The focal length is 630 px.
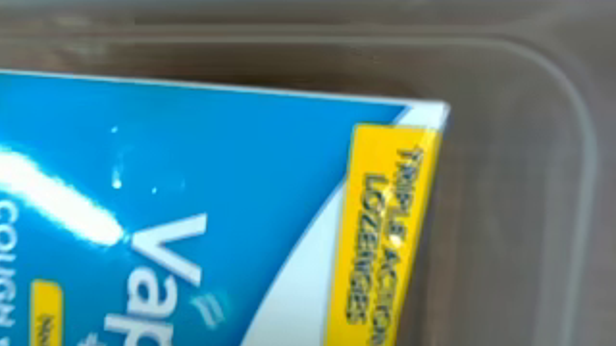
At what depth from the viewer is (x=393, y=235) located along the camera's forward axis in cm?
9.5

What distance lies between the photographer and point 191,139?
0.306 ft

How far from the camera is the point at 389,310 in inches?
3.79

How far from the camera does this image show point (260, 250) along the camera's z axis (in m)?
0.094

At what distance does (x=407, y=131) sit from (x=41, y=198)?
0.184 feet

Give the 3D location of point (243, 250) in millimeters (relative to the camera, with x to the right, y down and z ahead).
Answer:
(-10, 12, 94)

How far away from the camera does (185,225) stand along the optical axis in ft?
0.307

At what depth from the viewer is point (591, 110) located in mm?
174

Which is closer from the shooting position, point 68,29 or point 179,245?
point 179,245

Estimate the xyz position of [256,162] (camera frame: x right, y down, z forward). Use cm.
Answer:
(-0.8, -0.1, 9.3)

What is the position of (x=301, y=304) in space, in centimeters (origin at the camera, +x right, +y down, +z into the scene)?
(-0.1, 2.0, 9.5)

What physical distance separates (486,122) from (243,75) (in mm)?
63

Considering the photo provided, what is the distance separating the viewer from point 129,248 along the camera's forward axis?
3.69 inches

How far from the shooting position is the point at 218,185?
9.3 centimetres

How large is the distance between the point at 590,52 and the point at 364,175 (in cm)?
10.3

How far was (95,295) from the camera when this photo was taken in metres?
0.094

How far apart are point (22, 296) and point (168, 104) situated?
1.55 inches

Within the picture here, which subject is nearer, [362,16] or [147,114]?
[147,114]

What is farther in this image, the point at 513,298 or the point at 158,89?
the point at 513,298

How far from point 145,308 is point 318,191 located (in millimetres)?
32

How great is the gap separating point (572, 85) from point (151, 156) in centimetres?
12.0
